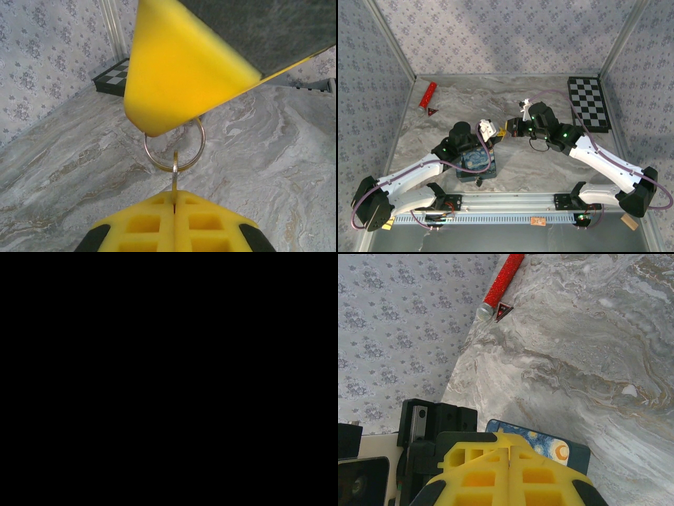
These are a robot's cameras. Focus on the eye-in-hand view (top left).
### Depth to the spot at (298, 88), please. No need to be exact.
0.57m

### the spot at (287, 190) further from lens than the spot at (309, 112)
no

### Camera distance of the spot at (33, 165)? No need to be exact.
0.43m

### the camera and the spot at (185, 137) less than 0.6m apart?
yes

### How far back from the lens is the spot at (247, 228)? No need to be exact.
0.06m

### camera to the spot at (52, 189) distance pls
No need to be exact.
0.38m

